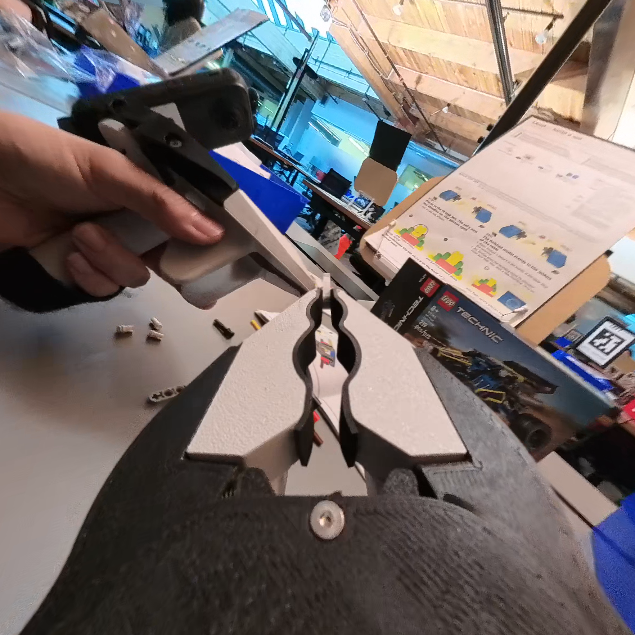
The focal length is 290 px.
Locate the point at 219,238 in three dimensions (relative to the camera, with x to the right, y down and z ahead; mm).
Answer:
(-51, -41, 154)

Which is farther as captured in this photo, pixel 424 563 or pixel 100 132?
pixel 100 132

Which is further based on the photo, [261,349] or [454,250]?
[454,250]

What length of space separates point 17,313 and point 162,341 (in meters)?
0.082

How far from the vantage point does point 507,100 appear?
3991mm

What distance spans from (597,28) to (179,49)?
118.65 inches

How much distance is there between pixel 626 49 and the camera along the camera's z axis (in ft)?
7.049

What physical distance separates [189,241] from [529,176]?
59.7cm

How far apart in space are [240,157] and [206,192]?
633mm

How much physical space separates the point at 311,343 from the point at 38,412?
0.149 metres

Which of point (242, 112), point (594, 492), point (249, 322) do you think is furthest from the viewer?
point (594, 492)

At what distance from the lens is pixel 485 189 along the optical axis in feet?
1.680

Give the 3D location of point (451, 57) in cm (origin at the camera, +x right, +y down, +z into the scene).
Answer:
(199.1, -385.7, 423.2)

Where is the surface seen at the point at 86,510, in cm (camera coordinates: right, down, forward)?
(-10.0, 8.4, 12.9)

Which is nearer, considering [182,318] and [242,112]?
[242,112]

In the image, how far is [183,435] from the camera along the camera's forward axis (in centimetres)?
6.9

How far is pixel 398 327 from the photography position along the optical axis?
1.285 feet

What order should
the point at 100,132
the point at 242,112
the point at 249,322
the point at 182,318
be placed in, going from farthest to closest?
1. the point at 249,322
2. the point at 182,318
3. the point at 242,112
4. the point at 100,132

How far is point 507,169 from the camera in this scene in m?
0.518

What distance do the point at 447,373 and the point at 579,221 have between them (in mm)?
536

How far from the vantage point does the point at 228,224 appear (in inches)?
6.15

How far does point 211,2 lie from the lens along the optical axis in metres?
4.541

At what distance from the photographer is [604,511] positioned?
418 mm
